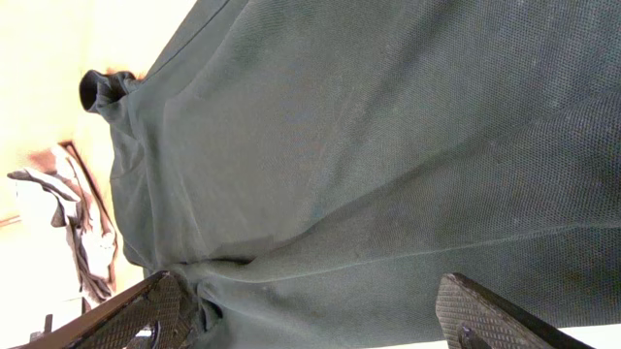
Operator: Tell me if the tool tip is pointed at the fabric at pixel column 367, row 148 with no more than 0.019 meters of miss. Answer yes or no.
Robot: no
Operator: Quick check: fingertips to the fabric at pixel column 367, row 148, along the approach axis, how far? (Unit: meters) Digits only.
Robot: 0.103
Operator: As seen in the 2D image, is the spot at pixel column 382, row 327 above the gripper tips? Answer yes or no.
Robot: no
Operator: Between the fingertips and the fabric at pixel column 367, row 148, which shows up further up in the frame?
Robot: the fabric at pixel column 367, row 148
